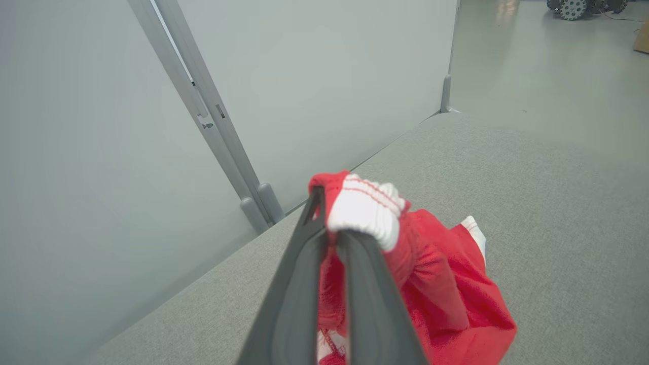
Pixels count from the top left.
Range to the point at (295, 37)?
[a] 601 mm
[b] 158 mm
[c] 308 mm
a
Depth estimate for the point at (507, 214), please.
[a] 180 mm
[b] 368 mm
b
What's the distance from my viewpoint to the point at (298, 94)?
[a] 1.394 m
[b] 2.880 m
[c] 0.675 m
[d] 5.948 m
c
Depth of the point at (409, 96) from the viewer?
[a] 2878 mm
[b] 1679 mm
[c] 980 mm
c
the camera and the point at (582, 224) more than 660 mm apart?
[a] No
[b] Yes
a
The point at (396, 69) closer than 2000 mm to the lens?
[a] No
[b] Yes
b
